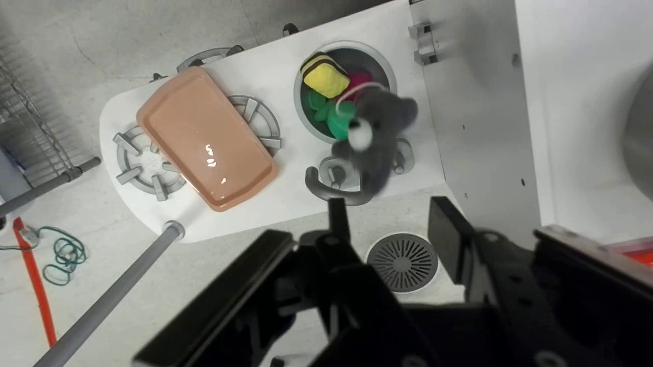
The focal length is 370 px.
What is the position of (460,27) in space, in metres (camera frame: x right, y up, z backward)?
(0.109, 0.126, -0.302)

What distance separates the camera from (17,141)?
3.814ft

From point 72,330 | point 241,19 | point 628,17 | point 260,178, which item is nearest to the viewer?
point 628,17

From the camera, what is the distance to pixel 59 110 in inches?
46.29

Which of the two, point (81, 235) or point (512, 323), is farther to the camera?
point (81, 235)

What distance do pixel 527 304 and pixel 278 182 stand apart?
600 mm

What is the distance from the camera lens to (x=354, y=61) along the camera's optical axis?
0.59 meters

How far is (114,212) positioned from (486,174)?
132.7cm

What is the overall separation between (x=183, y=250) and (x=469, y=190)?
114.9cm

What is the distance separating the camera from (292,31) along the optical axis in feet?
2.31

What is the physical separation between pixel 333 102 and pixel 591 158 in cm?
43.7

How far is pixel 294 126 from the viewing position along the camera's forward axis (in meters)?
0.63

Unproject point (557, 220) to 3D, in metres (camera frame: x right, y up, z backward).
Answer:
(0.147, -0.024, -0.238)

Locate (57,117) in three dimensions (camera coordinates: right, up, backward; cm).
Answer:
(-84.9, 20.9, -118.5)

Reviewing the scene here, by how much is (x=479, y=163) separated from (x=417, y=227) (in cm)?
83.8

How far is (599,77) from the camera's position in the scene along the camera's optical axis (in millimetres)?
206

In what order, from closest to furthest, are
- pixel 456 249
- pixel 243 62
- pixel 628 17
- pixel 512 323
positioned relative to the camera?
pixel 512 323, pixel 456 249, pixel 628 17, pixel 243 62

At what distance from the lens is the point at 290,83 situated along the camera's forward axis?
0.60m

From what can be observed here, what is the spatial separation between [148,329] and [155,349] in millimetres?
1670

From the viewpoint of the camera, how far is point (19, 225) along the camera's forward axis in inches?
53.87

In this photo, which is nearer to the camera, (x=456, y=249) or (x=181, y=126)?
(x=456, y=249)

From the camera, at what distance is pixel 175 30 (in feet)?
3.43

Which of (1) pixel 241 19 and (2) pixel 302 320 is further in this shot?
(2) pixel 302 320
